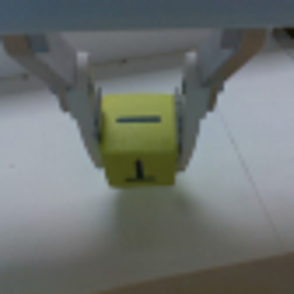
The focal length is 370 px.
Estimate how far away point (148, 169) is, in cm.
18.7
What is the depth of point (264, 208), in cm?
20.6
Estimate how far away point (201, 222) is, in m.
0.20
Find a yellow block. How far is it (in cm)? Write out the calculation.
Position in the image: (138, 145)
Endpoints: (103, 141), (173, 141)
Size in the image = 173 - 103 = 70 px
True size ≈ 3.3 cm
Depth = focal length × true size / size in the image = 370 × 3.3 / 70 = 17.4 cm
